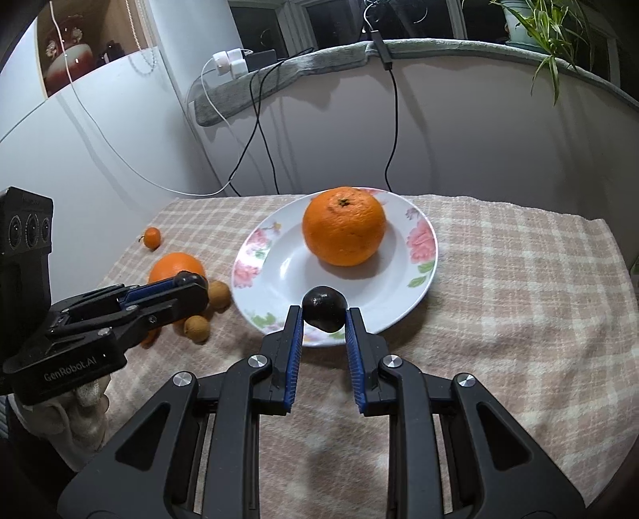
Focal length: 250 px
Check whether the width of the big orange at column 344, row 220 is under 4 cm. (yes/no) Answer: no
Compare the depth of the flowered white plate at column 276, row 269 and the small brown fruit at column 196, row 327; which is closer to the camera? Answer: the small brown fruit
